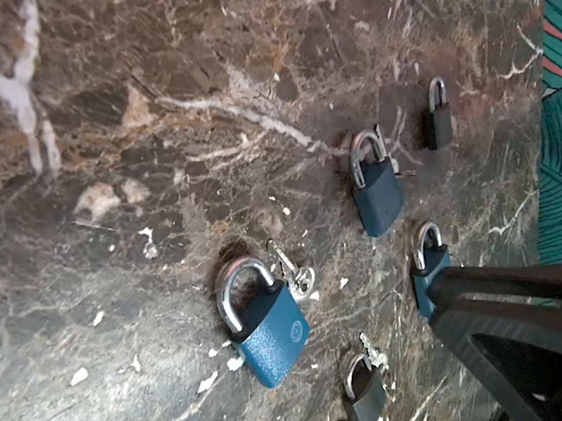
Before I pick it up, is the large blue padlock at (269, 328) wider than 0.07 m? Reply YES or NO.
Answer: NO.
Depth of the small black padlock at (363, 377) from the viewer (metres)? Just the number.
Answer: 0.276
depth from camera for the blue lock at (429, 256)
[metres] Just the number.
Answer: 0.333
